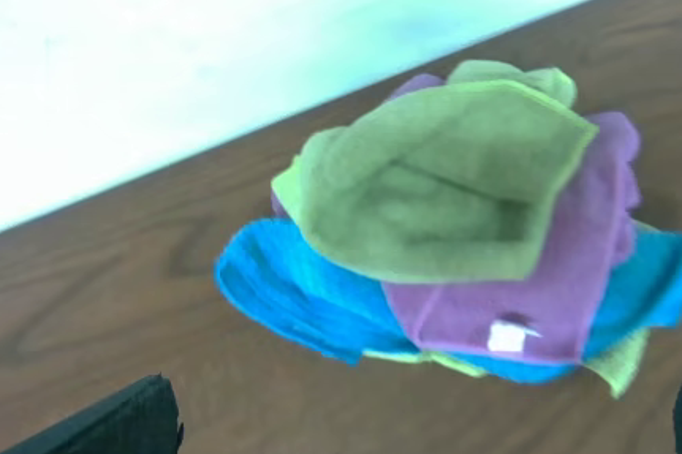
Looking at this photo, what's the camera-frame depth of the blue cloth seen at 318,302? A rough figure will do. 33 cm
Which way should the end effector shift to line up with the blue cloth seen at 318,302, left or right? Left
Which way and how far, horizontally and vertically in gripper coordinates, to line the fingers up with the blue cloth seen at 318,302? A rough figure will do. Left by 7 cm; down by 11 cm
